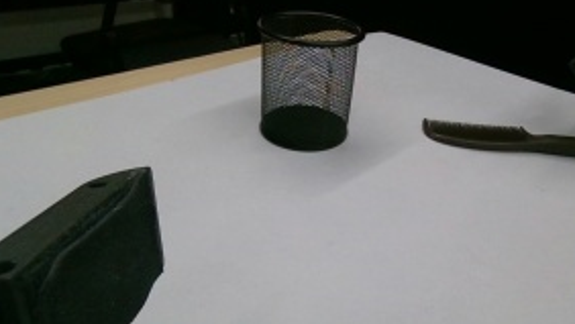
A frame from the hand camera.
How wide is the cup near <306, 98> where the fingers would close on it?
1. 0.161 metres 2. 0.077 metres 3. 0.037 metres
2. 0.077 metres
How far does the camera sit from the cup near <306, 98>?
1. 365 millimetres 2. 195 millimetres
1. 365 millimetres
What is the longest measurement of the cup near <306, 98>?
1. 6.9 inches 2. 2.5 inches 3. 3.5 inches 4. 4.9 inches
4. 4.9 inches
